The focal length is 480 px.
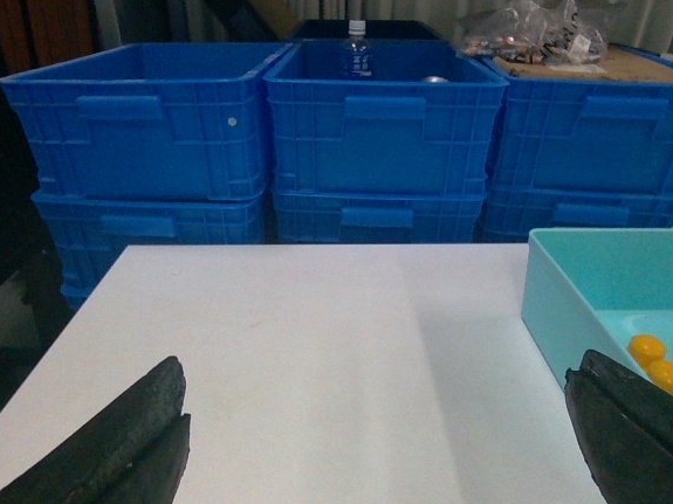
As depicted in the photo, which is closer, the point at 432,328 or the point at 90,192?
the point at 432,328

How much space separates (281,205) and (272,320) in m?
0.232

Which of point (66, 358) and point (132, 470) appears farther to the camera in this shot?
point (66, 358)

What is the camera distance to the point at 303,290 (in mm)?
556

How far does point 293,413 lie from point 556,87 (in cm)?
53.6

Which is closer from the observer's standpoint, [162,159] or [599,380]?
[599,380]

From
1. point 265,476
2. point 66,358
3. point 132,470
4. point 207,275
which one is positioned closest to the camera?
point 132,470

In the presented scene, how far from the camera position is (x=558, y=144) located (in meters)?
0.663

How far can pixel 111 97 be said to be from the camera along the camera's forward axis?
56.7 cm

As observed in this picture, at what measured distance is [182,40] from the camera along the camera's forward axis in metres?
1.225

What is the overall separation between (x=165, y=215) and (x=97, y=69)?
0.998 feet

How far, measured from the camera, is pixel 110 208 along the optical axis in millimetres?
643

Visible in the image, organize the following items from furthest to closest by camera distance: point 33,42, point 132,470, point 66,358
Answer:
point 33,42
point 66,358
point 132,470

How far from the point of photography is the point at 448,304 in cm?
53.0

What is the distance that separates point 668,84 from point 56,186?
825 millimetres

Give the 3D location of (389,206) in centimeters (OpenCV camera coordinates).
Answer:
(7.6, -6.6, 68.1)

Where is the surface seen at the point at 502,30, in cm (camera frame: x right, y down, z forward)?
(28.0, -37.3, 79.2)

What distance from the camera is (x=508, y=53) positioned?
0.786 meters

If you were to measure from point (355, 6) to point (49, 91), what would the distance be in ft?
5.510

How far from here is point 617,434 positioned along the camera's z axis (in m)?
0.084

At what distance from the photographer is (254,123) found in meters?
0.615

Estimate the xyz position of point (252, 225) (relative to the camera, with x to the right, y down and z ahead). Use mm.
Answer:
(-117, -38, 664)

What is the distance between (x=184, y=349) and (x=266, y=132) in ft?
1.073
